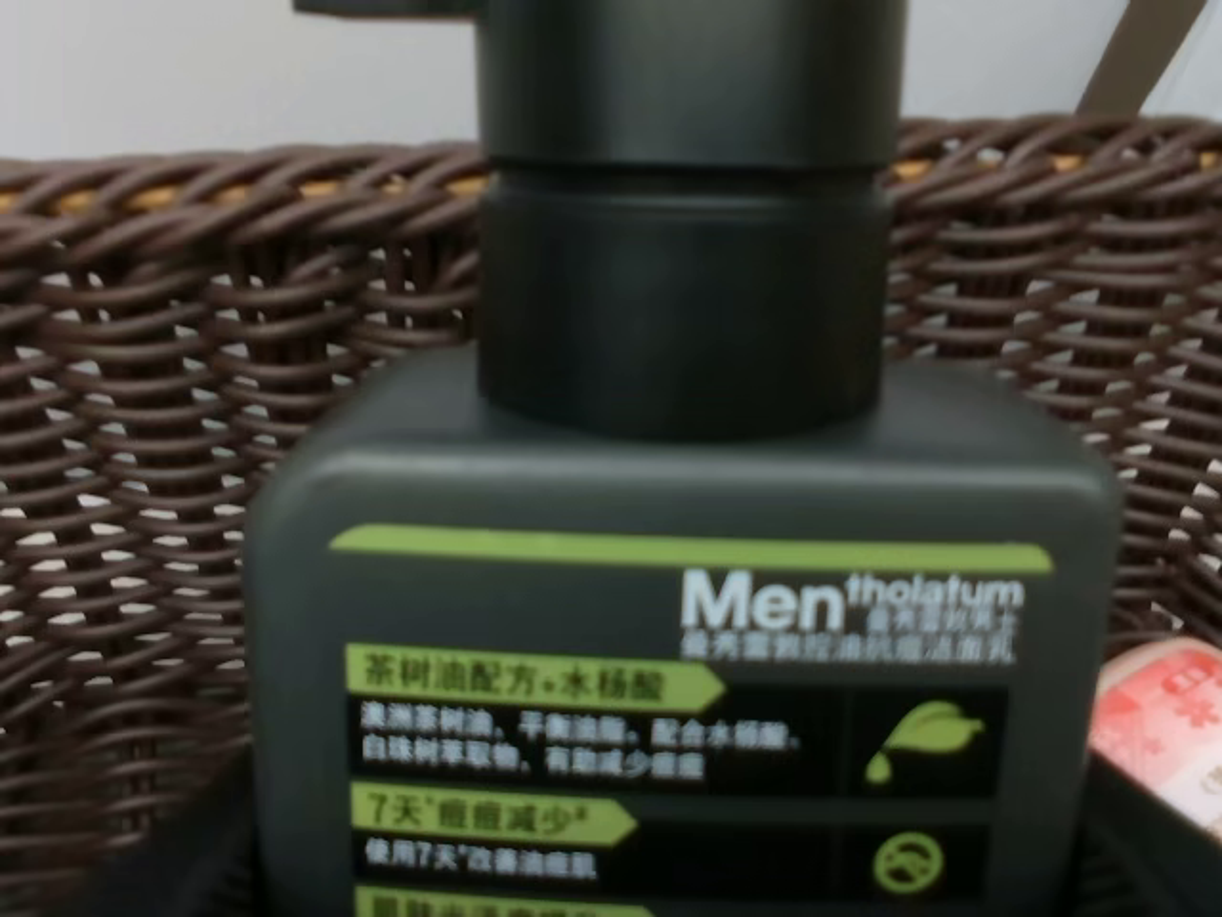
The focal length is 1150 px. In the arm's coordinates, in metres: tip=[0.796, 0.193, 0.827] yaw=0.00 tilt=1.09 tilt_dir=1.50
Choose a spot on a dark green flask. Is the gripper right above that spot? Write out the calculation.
Dark green flask: at (678, 633)
Where the gripper would land: (651, 745)
Gap right in the image: about -0.007 m, ignoring height (the point only appears right of the landing spot because of the viewpoint)
Gap up in the image: about -0.018 m, ignoring height (the point only appears above the landing spot because of the viewpoint)
Image right, in the arm's axes = (cos(yaw), sin(yaw)) = (cos(0.00), sin(0.00)) = (1.000, 0.000)
Image up, in the arm's axes = (-sin(yaw), cos(yaw)) = (0.000, 1.000)
Move = gap right * image right + gap up * image up = -0.007 * (1.000, 0.000) + (-0.018) * (0.000, 1.000) = (-0.007, -0.018) m
Target = tip + move = (0.796, 0.193) + (-0.007, -0.018) = (0.789, 0.175) m
Distance to move = sqrt((-0.007)^2 + (-0.018)^2) = 0.019 m
Lined up (within 0.02 m)? 0.019 < 0.02, so yes
